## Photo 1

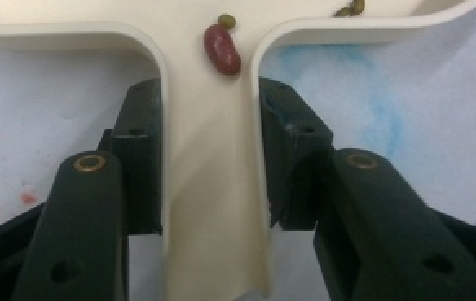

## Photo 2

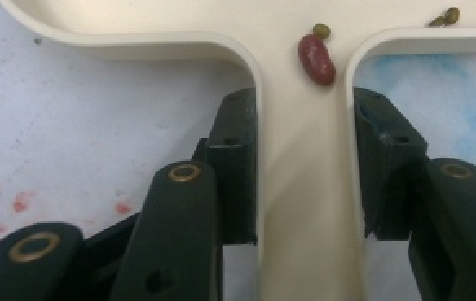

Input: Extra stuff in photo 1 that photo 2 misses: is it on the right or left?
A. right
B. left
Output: A. right
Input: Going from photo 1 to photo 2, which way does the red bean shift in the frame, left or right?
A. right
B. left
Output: A. right
